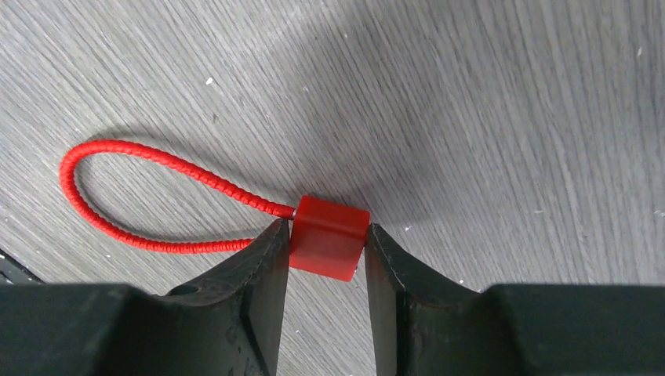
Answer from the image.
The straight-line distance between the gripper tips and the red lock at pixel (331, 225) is 11 millimeters.
